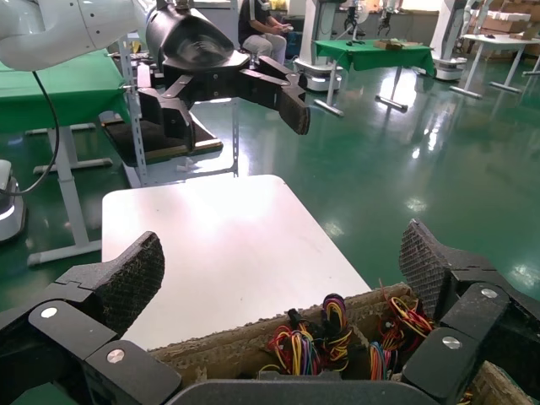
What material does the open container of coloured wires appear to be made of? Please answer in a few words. Brown cardboard
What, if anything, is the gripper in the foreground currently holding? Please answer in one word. Nothing
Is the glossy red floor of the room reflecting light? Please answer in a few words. Yes, but the floor is green.
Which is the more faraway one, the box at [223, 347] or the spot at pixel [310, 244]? The spot at pixel [310, 244], it's more distant.
